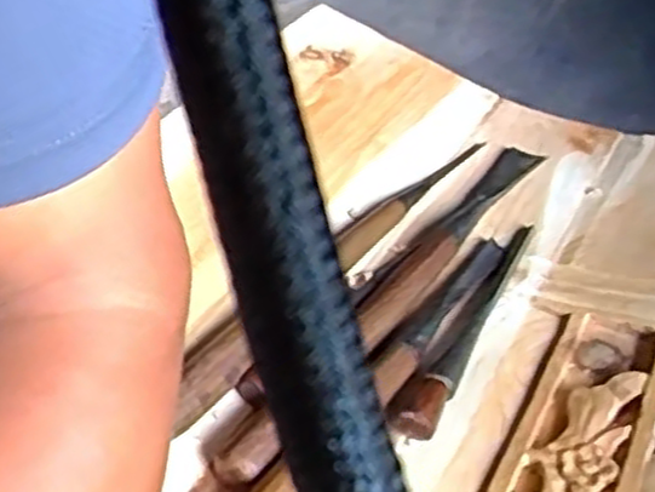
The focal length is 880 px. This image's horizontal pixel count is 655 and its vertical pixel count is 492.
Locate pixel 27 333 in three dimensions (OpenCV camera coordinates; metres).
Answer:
(-0.080, 0.023, 0.230)

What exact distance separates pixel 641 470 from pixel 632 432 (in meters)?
0.02

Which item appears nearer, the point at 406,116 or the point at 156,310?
the point at 156,310

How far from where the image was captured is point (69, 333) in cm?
22.9

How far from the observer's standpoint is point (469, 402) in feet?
1.08

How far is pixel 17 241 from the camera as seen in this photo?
22.2 cm

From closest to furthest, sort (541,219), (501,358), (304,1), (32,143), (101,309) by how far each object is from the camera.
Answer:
(32,143), (101,309), (501,358), (541,219), (304,1)

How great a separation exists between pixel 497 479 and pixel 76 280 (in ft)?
0.52

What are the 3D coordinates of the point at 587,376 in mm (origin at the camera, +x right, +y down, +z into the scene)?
(100, 50, 341)

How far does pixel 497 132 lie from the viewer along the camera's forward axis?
494mm

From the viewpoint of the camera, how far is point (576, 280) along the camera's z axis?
387 millimetres

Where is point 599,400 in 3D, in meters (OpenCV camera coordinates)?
(0.099, 0.056, 0.323)

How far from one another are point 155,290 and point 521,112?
0.32 metres

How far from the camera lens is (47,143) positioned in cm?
20.8

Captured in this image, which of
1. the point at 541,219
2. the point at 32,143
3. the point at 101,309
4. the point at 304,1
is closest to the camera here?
the point at 32,143

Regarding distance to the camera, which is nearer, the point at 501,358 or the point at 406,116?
the point at 501,358

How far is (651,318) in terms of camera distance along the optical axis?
1.180 feet

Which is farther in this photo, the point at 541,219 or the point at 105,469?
the point at 541,219

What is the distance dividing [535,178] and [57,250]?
0.30 meters

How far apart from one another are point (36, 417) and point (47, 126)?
0.07 metres

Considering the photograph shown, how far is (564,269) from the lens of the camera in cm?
39.3

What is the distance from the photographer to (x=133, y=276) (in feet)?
0.79
